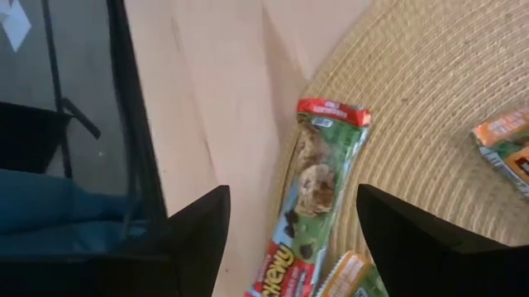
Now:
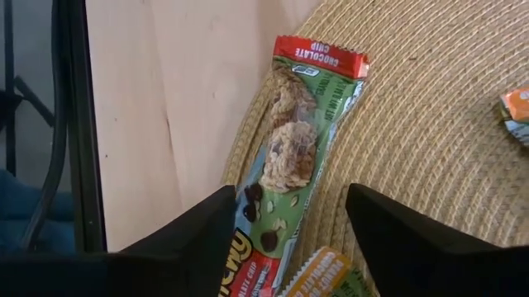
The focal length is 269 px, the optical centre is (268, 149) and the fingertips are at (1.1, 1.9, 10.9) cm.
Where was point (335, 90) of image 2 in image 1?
[346, 138]
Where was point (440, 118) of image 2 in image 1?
[430, 145]
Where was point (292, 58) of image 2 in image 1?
[311, 113]
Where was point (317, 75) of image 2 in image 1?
[332, 126]
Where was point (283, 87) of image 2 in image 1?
[307, 138]
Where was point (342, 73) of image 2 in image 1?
[350, 122]
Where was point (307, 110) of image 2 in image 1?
[325, 155]
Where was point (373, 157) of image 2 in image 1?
[381, 179]
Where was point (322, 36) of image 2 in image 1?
[332, 86]
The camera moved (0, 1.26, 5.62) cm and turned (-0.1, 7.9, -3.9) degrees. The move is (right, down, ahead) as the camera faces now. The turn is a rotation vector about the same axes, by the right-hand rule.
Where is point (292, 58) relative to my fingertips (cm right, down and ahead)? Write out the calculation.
Match in image 1: (311, 113)
Lens distortion: small
Corrected for the turn = (311, 113) rotated by (0.1, -7.9, 3.9) degrees = (276, 115)
Parallax in y = 115 - 58 = 57 px
Pixels from centre = 115 - 149 = -34 px
Depth = (focal length · move down - pixels from centre · move ahead) / parallax = (269 · 1.26 - (-34) · 5.62) / 57 = (338.94 - (-191.08)) / 57 = 530.02 / 57 = 9.3 cm
Right of the camera = (x - centre x) · depth / focal length = (292 - 268) · 9.3 / 269 = 0.8 cm
Down from the camera = (y - centre y) · depth / focal length = (58 - 149) · 9.3 / 269 = -3.1 cm
From the fingertips = (right, down, depth) - fingertips = (0.8, -3.1, 9.3) - (1.1, 1.9, 10.9) = (-0.3, -5.0, -1.6) cm
Between the fingers? no
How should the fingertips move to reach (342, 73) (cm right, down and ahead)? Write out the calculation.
Match in image 1: (350, 122)
Lens distortion: small
Corrected for the turn = (350, 122) rotated by (0.1, -7.9, 3.9) degrees = (312, 127)
Parallax in y = 127 - 73 = 54 px
Pixels from centre = 127 - 149 = -22 px
Depth = (focal length · move down - pixels from centre · move ahead) / parallax = (269 · 1.26 - (-22) · 5.62) / 54 = (338.94 - (-123.64)) / 54 = 462.58 / 54 = 8.6 cm
Right of the camera = (x - centre x) · depth / focal length = (342 - 268) · 8.6 / 269 = 2.4 cm
Down from the camera = (y - centre y) · depth / focal length = (73 - 149) · 8.6 / 269 = -2.4 cm
From the fingertips = (right, down, depth) - fingertips = (2.4, -2.4, 8.6) - (1.1, 1.9, 10.9) = (1.3, -4.3, -2.3) cm
Between the fingers? no
